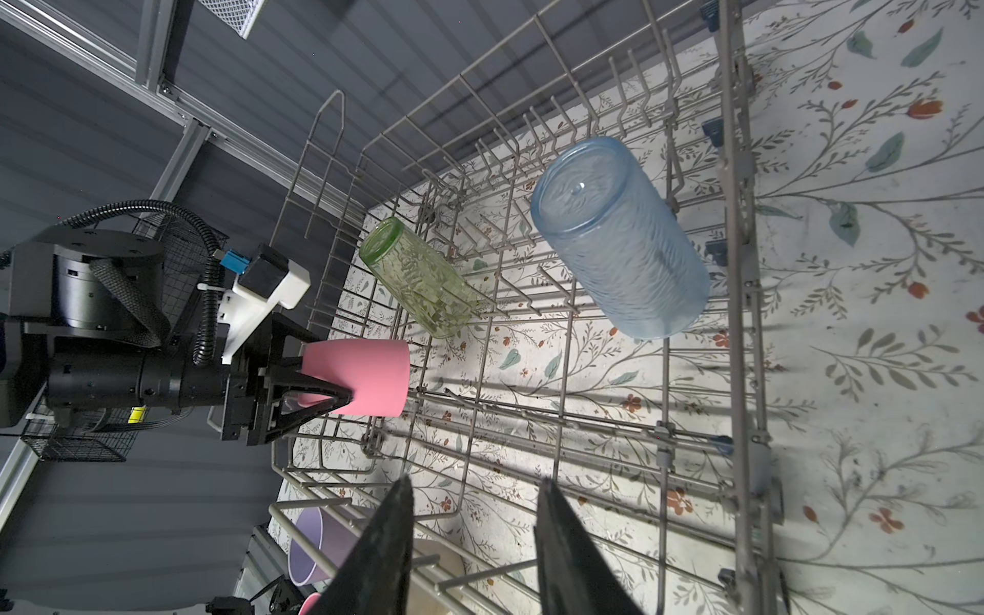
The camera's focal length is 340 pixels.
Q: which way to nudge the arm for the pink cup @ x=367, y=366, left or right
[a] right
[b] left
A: b
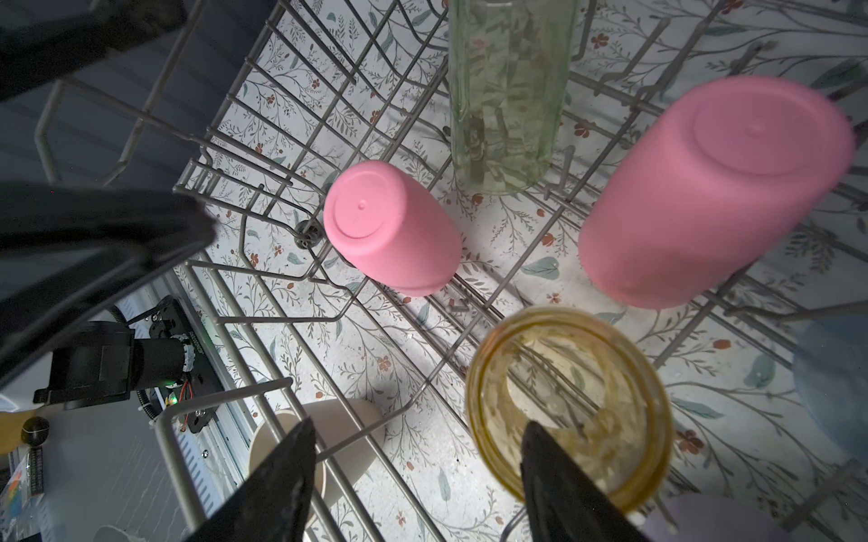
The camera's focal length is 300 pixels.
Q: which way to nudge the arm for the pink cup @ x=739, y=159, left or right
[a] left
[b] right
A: b
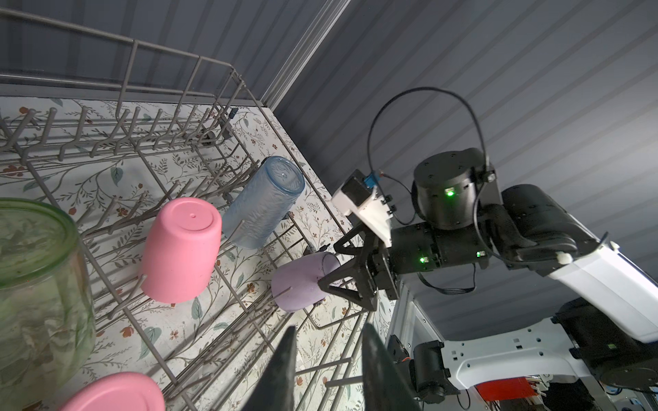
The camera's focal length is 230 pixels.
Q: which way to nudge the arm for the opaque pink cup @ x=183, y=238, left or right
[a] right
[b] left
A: b
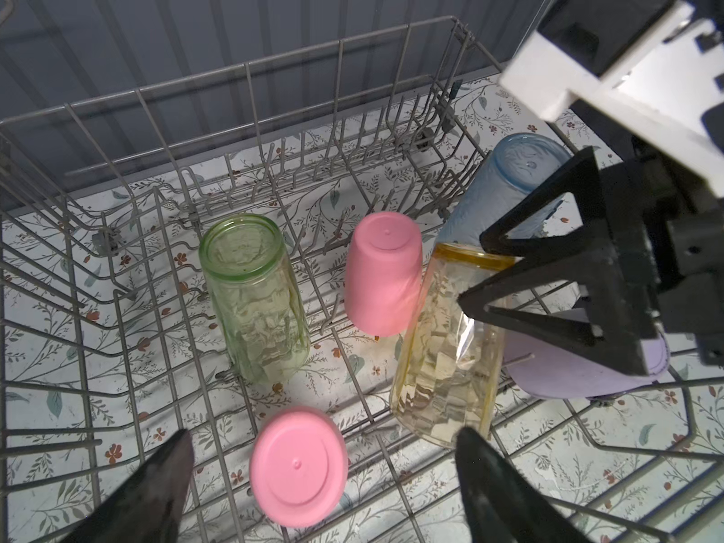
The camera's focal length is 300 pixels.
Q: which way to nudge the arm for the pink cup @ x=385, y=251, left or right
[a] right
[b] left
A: a
